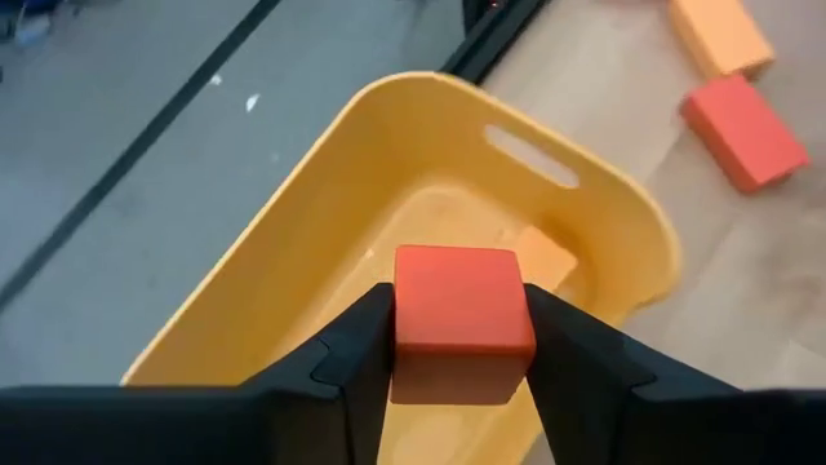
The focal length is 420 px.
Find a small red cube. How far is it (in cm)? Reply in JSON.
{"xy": [461, 304], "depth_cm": 9.3}
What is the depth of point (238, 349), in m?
0.199
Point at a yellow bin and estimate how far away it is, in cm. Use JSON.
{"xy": [389, 194], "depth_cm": 23.3}
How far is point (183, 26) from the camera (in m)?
1.450
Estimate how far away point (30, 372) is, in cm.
121.5
